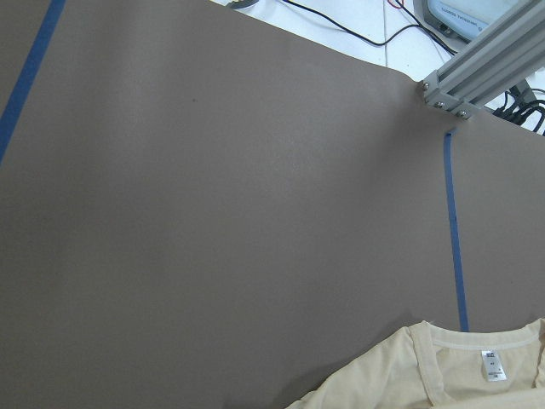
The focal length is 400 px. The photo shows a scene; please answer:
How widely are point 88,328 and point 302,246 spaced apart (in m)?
0.166

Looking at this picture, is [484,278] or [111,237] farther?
[484,278]

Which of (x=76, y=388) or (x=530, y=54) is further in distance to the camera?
(x=530, y=54)

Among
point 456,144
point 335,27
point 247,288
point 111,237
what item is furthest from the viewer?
point 335,27

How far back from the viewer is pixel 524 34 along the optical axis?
349 millimetres

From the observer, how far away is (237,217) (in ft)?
1.025

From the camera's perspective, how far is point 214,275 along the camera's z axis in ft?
0.950

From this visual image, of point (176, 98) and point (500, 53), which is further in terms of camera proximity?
point (500, 53)

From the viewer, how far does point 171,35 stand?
0.346 metres

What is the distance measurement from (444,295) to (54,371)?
319mm

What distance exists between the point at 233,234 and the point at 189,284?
0.051m

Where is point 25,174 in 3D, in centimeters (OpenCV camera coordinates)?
(-16.5, -2.2, 26.3)

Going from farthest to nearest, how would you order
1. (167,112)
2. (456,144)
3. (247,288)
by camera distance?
1. (456,144)
2. (167,112)
3. (247,288)

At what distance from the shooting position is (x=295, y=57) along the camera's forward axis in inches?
15.58

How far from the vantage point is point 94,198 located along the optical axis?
0.902ft

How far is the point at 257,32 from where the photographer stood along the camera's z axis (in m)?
0.387

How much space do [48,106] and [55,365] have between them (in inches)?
6.94

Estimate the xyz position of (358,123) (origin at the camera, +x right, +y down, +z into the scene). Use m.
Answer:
(0.086, -0.084, 0.400)

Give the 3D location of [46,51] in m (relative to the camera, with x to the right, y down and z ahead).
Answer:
(-0.170, -0.117, 0.297)

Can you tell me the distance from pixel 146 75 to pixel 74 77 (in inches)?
2.10

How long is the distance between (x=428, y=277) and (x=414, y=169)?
11.2 centimetres

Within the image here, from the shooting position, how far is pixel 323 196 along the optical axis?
35.2 cm

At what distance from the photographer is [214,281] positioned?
288 millimetres
